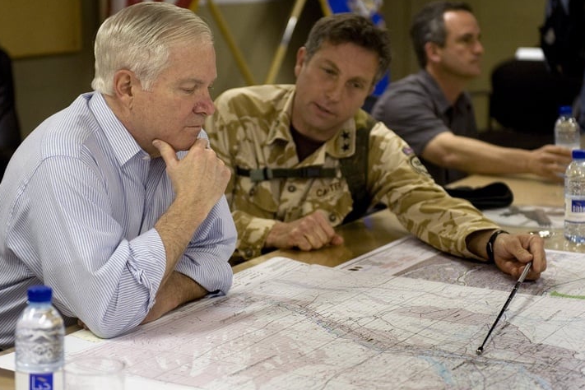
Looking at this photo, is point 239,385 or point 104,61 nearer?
point 239,385

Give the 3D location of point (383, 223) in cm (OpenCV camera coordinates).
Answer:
(25, 8, 249)

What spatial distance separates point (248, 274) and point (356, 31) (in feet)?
2.58

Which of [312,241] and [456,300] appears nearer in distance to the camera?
[456,300]

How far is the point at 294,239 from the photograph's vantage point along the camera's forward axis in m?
2.16

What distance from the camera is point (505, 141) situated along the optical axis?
4901 mm

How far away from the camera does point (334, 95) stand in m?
2.36

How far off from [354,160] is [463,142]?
84 centimetres

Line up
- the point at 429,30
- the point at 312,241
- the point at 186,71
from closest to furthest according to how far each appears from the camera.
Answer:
1. the point at 186,71
2. the point at 312,241
3. the point at 429,30

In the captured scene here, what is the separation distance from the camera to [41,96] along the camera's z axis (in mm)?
4292

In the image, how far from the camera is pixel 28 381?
3.67ft

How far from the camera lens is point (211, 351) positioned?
57.9 inches

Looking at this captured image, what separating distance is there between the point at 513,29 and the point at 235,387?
18.6 ft

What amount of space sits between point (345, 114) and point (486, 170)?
0.96 meters

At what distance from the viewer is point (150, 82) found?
5.29ft

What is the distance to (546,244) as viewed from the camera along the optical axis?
2.25m

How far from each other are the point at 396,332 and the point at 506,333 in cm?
19

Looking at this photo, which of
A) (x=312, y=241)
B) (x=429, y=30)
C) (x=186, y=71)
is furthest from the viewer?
(x=429, y=30)

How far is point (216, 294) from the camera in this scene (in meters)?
1.79

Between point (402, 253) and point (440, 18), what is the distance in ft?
5.86

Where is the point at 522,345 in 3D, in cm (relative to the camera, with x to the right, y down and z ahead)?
(39, 25, 152)

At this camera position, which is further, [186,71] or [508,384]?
[186,71]

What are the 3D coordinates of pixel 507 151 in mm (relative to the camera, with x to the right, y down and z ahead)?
(743, -149, 3151)
